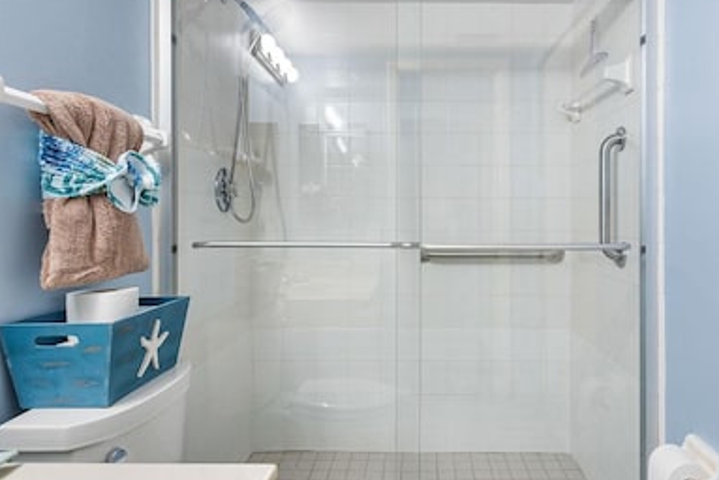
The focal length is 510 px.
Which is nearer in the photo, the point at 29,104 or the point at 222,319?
the point at 29,104

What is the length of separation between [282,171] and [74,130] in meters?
0.79

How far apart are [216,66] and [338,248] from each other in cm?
75

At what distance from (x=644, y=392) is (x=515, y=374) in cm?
44

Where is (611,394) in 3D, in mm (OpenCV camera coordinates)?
(857, 523, 1659)

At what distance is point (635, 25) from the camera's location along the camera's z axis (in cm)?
151

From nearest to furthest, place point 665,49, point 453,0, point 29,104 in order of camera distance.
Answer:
point 29,104 < point 665,49 < point 453,0

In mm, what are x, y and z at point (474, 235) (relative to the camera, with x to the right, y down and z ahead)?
(410, -18, 1753)

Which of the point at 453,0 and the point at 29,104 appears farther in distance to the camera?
the point at 453,0

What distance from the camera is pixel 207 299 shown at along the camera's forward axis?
183 cm

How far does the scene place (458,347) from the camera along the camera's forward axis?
1808 mm

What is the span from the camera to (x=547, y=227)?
5.67 feet

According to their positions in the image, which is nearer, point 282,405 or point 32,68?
point 32,68

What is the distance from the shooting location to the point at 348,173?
5.93ft

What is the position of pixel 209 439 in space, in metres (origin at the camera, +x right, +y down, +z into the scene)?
(-0.50, 0.68, 1.83)

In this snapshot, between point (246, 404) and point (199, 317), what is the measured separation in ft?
1.20

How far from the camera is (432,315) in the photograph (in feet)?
5.85

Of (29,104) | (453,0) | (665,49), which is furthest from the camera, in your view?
(453,0)

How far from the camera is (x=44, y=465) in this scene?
0.82m

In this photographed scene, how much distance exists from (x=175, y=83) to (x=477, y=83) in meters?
1.01

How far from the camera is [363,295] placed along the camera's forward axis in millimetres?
1850

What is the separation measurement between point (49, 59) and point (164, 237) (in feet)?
2.15

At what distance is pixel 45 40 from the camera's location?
1.19 metres
